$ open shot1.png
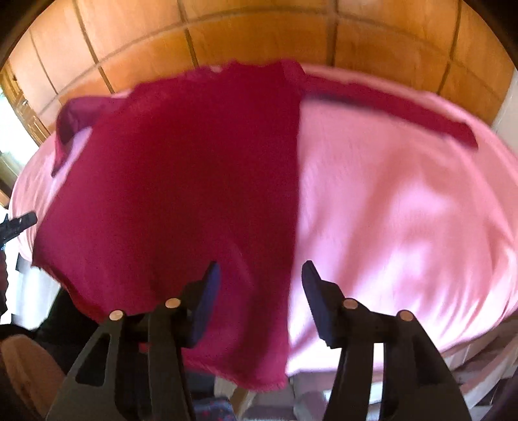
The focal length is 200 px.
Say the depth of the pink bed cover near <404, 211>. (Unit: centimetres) around 16 cm
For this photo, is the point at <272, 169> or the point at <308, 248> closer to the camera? the point at <308, 248>
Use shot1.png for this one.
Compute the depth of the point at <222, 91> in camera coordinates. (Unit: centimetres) around 26 cm
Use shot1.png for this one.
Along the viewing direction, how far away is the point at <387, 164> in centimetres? around 19 cm
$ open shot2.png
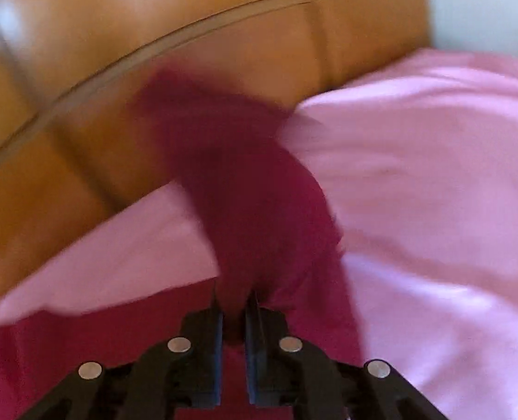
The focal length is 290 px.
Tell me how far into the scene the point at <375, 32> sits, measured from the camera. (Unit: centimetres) around 40 cm
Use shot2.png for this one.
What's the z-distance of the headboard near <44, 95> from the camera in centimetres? around 24 cm
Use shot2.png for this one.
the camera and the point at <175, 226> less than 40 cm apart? yes
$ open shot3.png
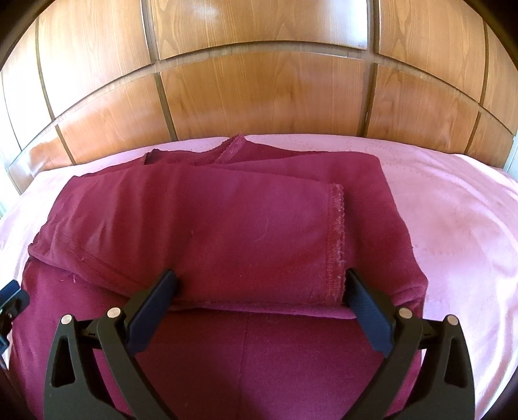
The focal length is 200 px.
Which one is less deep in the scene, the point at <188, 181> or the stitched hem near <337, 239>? the stitched hem near <337, 239>
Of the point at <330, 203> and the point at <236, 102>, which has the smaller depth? the point at <330, 203>
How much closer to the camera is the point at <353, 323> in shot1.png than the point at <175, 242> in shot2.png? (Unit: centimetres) 22 cm
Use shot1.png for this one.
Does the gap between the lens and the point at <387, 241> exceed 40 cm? no
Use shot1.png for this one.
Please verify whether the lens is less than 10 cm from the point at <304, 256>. no
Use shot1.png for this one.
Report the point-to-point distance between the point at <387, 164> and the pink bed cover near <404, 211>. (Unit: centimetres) around 6 cm
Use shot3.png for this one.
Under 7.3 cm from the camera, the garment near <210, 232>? no
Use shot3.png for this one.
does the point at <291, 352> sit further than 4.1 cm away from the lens yes
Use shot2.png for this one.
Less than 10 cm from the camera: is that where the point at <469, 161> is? no
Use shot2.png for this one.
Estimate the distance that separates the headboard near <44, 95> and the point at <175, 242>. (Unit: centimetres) around 23 cm
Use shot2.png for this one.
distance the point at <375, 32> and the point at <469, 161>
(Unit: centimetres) around 30 cm
